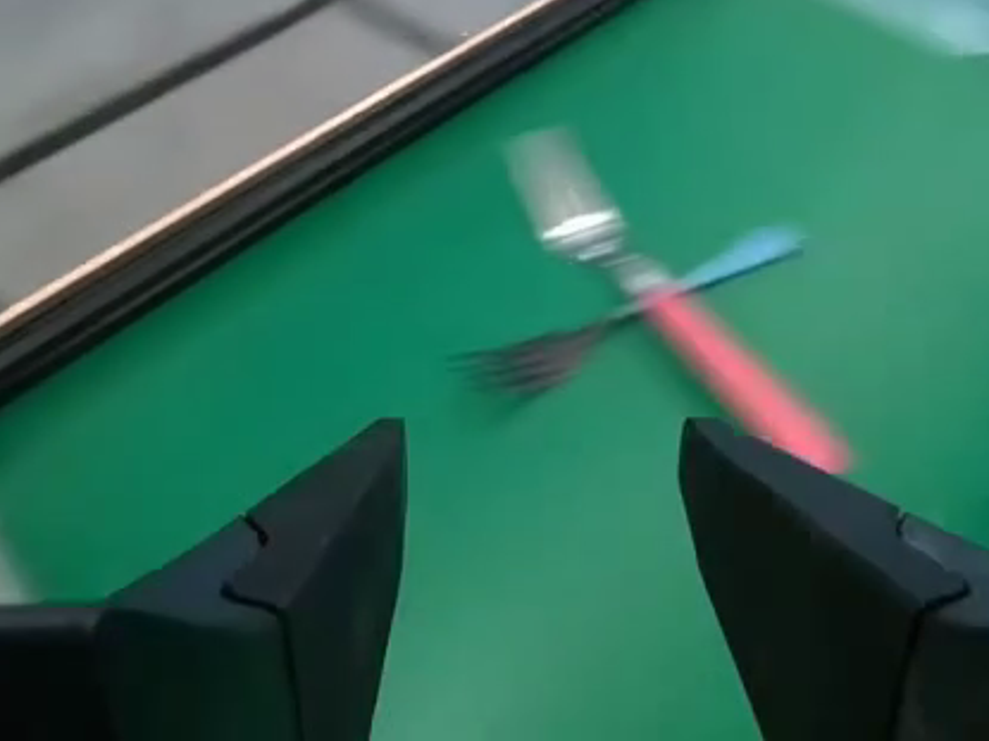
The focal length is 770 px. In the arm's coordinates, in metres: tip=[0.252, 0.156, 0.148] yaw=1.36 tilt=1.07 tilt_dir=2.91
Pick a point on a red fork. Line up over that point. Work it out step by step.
Red fork: pixel (706, 349)
Where the gripper would land: (493, 730)
Offset right in the image: about 0.082 m
Offset up in the image: about 0.128 m
Image right, in the arm's axes = (cos(yaw), sin(yaw)) = (cos(1.36), sin(1.36)) = (0.209, 0.978)
Image up, in the arm's axes = (-sin(yaw), cos(yaw)) = (-0.978, 0.209)
Move = offset right * image right + offset up * image up = 0.082 * (0.209, 0.978) + 0.128 * (-0.978, 0.209) = (-0.108, 0.107) m
Target = tip + move = (0.252, 0.156) + (-0.108, 0.107) = (0.144, 0.263) m
Distance to move = sqrt((-0.108)^2 + 0.107^2) = 0.152 m
Lined up to begin with (within 0.02 m)? 0.152 >= 0.02, so no
